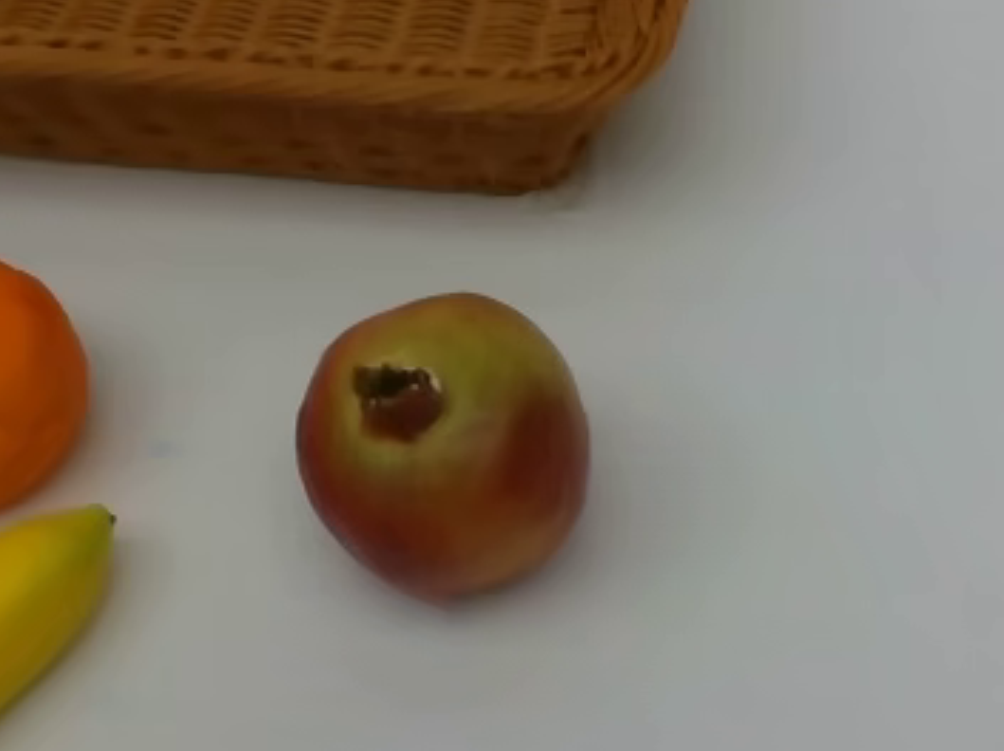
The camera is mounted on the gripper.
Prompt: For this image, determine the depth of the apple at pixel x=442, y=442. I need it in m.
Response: The apple at pixel x=442, y=442 sits about 0.397 m away.

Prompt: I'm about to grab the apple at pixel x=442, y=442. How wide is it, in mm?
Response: Close to 70 mm.

